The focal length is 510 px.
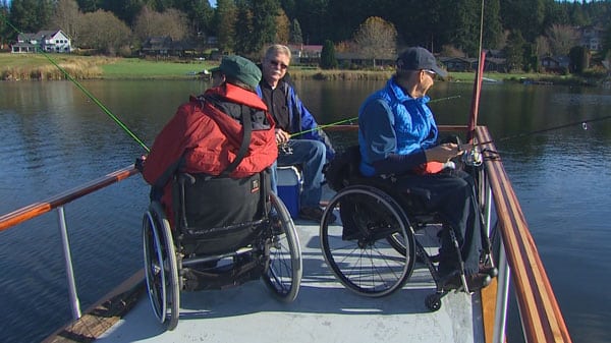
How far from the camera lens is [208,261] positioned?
8.96ft

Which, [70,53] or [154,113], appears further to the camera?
[70,53]

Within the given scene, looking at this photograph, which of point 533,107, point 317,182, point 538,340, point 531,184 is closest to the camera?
point 538,340

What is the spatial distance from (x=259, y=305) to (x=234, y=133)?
3.52ft

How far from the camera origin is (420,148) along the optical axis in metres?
3.05

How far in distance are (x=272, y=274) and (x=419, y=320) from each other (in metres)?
0.93

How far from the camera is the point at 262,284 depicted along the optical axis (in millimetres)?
3275

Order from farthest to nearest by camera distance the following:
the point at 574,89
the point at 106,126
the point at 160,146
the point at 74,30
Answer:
1. the point at 74,30
2. the point at 574,89
3. the point at 106,126
4. the point at 160,146

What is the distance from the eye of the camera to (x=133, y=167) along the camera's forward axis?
337 cm

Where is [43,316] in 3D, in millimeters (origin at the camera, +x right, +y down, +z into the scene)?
(-2928, 1615, 5734)

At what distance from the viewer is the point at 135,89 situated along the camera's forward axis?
128ft

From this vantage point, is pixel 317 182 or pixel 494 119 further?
pixel 494 119

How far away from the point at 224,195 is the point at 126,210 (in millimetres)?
7504

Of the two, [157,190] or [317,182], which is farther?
[317,182]

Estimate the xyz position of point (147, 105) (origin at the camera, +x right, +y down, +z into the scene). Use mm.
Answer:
(-8765, -3664, 28422)

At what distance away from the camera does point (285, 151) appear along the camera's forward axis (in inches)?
174

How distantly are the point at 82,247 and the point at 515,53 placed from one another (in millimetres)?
80547

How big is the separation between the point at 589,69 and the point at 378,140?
7956 centimetres

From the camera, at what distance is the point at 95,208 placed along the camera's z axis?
9398 millimetres

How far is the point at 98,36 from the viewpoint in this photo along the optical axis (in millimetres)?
74062

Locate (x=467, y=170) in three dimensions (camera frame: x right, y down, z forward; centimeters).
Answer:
(114, -1, 359)

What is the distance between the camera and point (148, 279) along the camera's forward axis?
2.79 metres

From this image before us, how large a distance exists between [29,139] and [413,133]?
1704 centimetres
